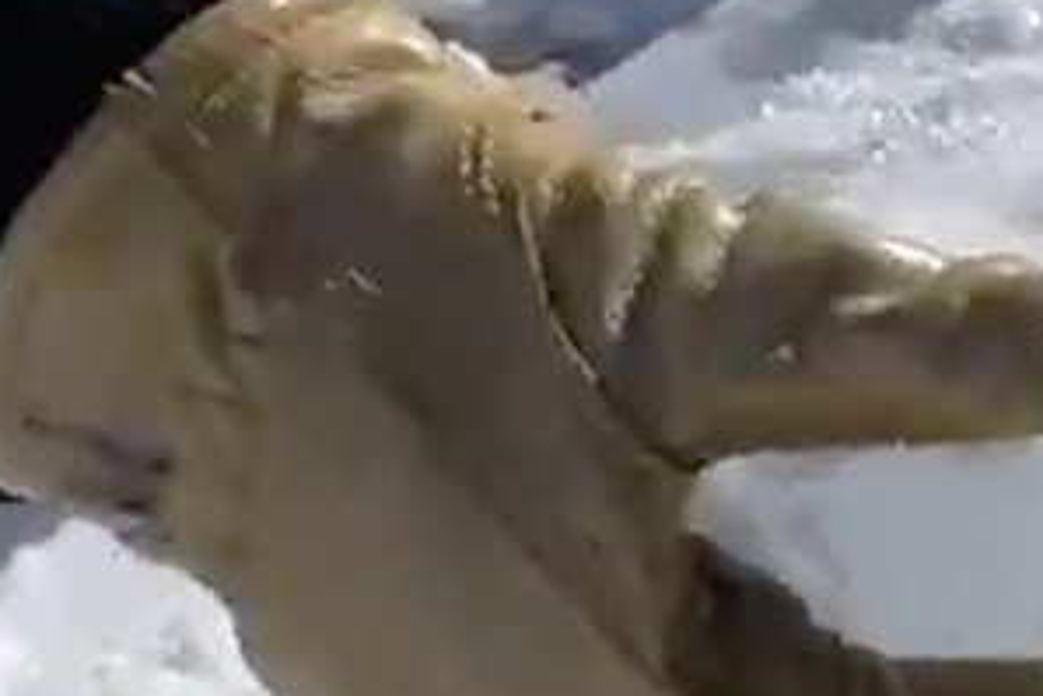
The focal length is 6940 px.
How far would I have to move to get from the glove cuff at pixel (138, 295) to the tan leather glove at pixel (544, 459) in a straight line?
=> 7.7 cm
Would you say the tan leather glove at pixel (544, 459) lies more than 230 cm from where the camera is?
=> nope
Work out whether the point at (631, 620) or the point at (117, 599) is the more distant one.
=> the point at (117, 599)
